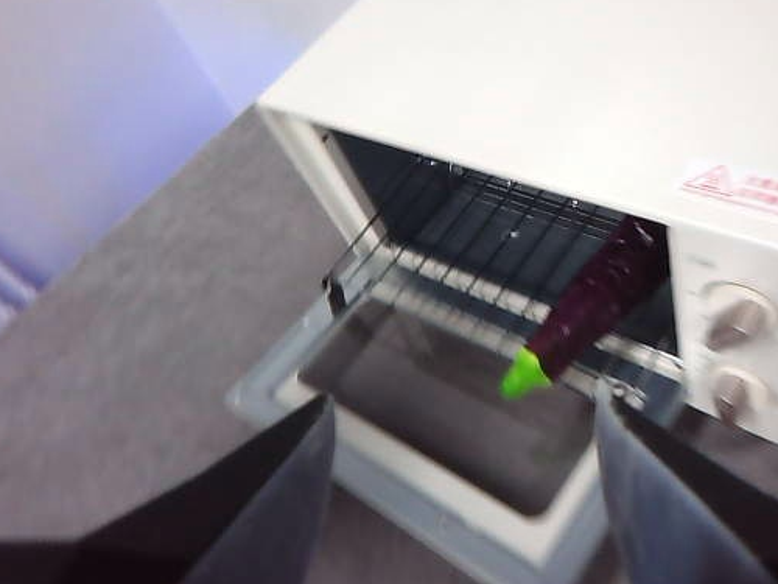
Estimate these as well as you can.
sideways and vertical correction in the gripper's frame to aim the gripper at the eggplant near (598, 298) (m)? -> right 0.075 m; down 0.088 m
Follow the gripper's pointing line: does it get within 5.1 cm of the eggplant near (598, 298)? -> no
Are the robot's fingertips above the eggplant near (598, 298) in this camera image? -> no
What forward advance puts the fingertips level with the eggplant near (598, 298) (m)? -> 0.260 m
